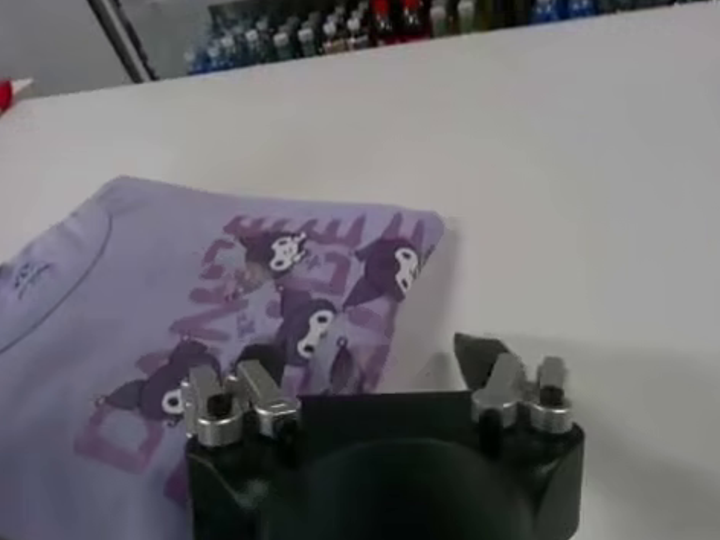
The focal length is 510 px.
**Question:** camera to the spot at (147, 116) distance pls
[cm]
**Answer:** 56.2 centimeters.

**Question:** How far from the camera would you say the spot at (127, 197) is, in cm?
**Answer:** 41.4 centimeters.

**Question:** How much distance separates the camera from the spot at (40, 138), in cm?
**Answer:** 59.3 centimeters.

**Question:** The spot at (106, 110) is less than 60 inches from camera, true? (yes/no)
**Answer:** Yes.

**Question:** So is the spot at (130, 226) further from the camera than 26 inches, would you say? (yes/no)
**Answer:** No.

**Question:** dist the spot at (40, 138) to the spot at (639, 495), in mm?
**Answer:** 666 millimeters.

